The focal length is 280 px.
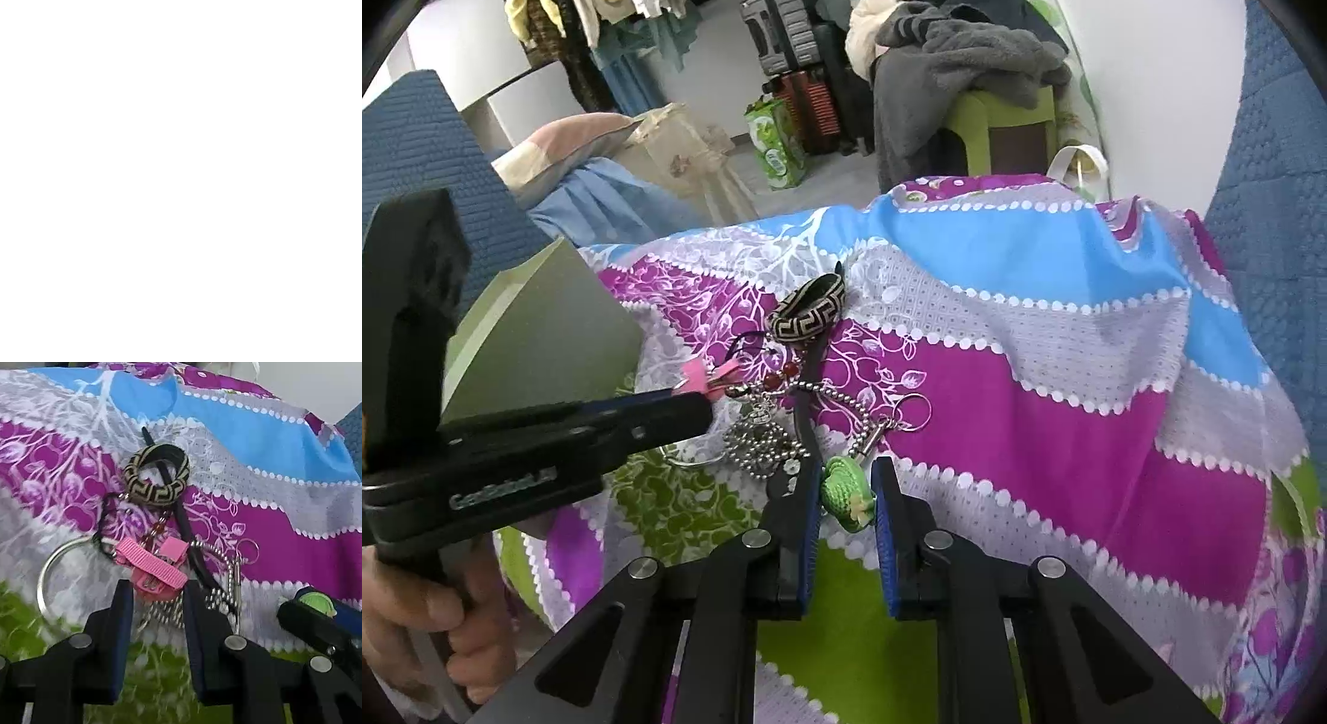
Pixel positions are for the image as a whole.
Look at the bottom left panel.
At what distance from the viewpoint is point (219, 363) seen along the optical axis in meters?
0.467

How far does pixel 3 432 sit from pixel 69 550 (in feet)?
0.329

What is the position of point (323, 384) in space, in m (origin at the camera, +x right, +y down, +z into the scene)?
(0.280, -0.292, 0.430)

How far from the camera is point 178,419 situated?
0.211 m

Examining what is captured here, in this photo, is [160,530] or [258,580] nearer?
[160,530]

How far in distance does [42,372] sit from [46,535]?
0.509ft

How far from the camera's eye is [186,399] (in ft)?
0.767

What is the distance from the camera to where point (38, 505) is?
15.2 centimetres

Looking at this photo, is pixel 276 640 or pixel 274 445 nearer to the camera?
pixel 276 640

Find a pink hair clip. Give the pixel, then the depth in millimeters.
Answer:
(153, 566), 126 millimeters

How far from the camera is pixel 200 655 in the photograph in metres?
0.080

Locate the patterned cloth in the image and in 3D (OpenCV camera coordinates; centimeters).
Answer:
(275,506), at (7.9, -2.9, 22.6)

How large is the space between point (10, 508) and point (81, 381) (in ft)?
0.450

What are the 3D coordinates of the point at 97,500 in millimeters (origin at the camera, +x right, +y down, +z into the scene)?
(-51, -26, 167)

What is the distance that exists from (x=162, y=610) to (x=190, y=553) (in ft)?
0.133

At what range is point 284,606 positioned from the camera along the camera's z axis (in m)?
0.147

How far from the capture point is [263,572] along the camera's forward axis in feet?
0.680

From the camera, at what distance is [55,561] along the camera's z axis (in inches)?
5.67

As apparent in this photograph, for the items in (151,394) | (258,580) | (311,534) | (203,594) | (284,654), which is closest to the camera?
(203,594)

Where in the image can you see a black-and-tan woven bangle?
(157, 481)

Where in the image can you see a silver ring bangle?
(49, 580)
